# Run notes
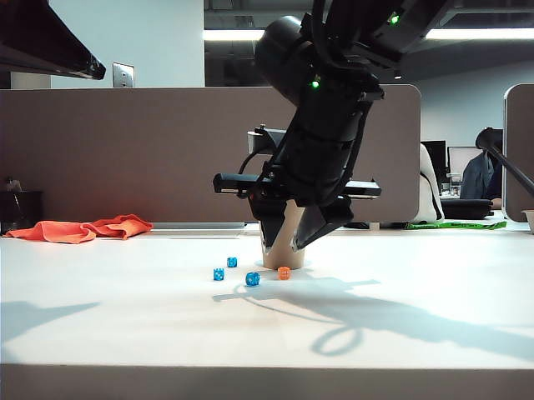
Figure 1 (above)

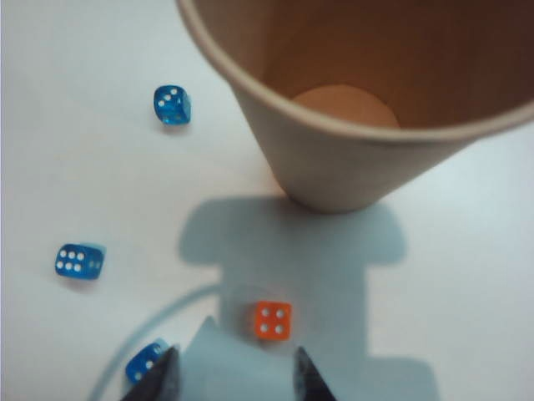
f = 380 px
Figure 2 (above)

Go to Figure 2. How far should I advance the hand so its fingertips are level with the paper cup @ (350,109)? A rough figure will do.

3 inches or so.

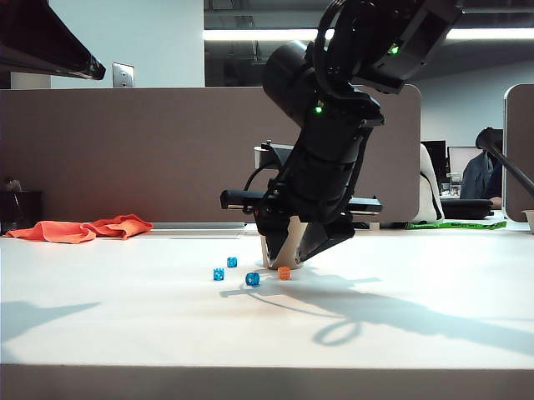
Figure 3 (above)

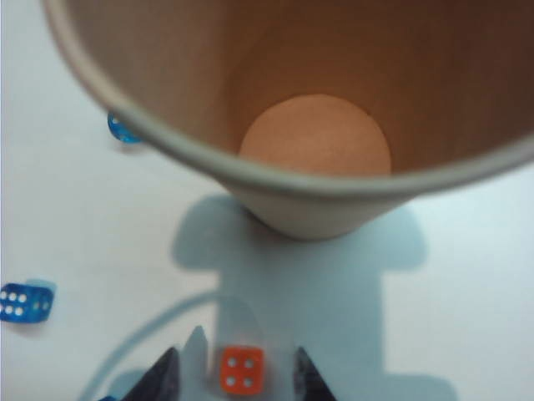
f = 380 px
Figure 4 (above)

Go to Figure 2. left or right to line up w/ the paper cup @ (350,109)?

Right, judging by the image.

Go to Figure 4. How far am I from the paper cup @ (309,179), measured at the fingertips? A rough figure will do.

My estimate: 3 inches.

